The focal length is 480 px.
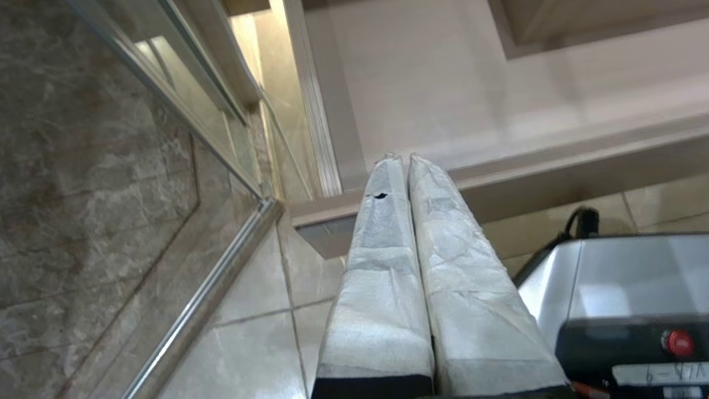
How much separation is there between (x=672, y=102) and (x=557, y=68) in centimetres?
14.1

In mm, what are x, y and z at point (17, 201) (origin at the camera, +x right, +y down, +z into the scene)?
(-536, 4, 756)

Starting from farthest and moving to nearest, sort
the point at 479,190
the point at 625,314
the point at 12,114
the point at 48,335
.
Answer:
the point at 12,114 > the point at 48,335 > the point at 625,314 > the point at 479,190

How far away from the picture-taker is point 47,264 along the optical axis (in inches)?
28.52

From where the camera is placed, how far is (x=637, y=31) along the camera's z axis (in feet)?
1.880

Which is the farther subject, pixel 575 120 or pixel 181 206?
pixel 181 206

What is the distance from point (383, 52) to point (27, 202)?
0.612 m

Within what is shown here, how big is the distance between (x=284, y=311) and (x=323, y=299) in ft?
0.202

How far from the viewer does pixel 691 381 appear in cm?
49.0

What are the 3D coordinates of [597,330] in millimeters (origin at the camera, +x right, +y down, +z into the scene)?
(260, 142, 503)

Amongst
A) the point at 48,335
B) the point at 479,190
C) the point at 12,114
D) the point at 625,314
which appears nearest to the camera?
the point at 479,190

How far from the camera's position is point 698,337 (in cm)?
49.9

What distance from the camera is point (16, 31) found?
2.748ft

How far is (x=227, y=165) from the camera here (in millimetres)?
569

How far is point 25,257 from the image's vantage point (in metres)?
0.729

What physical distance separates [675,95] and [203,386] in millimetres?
740

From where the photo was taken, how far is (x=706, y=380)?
1.607 feet

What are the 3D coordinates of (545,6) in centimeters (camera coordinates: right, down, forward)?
(20.0, -20.2, 49.0)

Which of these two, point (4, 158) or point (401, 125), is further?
point (4, 158)

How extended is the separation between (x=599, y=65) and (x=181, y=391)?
72.0cm

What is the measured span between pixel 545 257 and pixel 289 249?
15.54 inches

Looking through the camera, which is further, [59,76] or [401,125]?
[59,76]

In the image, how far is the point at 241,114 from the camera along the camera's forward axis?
73.3 centimetres
